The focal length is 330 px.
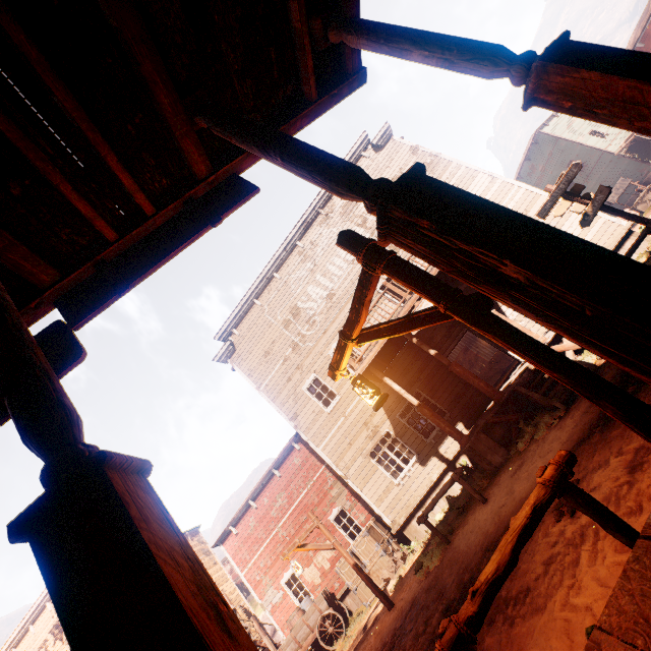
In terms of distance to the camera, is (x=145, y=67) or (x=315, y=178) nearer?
(x=315, y=178)

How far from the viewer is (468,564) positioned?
6.19m

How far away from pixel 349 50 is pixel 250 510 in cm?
1945

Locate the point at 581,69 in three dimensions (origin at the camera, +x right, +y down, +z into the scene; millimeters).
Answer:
(1606, -1606, 2043)

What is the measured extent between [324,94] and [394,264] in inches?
88.6

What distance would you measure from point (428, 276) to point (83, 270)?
9.30 ft

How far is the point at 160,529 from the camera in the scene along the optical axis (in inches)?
46.7

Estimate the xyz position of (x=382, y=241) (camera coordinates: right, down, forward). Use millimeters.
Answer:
(331, -483, 1874)

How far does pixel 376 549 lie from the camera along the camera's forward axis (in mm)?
12969

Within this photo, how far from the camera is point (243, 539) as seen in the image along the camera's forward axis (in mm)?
17219

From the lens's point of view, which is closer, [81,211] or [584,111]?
[584,111]

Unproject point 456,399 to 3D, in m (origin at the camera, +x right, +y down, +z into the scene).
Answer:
(4.99, 2.82, 12.44)

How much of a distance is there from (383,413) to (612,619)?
41.2ft

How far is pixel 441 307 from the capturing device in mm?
2504

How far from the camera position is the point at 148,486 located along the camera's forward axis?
1.36 metres

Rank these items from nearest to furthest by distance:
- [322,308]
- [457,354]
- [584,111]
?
[584,111], [322,308], [457,354]

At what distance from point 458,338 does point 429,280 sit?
11.2 m

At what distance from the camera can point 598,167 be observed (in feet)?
100

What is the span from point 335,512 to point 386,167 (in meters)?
17.0

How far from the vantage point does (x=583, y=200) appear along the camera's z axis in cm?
870

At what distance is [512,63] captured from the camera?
2.34m

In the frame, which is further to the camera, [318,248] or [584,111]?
[318,248]

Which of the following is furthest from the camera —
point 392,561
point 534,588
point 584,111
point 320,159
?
point 392,561
